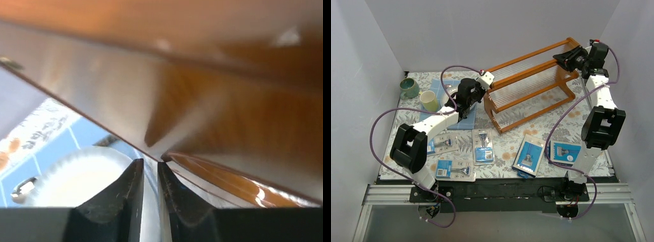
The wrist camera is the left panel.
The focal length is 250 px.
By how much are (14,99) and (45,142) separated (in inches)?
3.79

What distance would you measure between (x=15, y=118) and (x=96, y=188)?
245 mm

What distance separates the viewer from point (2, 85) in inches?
16.09

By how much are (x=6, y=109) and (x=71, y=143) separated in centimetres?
15.0

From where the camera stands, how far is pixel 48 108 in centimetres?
45.7

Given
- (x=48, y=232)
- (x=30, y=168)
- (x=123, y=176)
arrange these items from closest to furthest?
(x=48, y=232)
(x=123, y=176)
(x=30, y=168)

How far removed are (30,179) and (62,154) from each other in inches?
2.43

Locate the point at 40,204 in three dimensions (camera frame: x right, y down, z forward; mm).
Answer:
(-173, 120, 343)

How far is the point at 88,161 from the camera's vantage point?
33.8 cm

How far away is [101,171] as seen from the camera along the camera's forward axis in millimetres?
333

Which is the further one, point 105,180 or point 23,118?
point 23,118

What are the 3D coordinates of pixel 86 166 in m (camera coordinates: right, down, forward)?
(-0.104, 0.063, 0.340)

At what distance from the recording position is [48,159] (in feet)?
1.351

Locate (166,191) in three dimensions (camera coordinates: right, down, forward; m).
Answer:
(0.002, 0.027, 0.094)

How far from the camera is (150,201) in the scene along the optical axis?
288mm

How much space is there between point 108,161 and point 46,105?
21.5cm

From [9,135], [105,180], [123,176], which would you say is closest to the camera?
[123,176]

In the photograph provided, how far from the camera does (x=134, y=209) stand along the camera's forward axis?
0.294 ft

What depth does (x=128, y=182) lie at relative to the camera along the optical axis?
0.102 m

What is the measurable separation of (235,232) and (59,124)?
17.42 inches

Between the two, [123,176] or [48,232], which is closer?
[48,232]

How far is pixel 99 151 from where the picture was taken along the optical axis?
1.096 ft

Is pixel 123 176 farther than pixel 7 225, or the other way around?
pixel 123 176
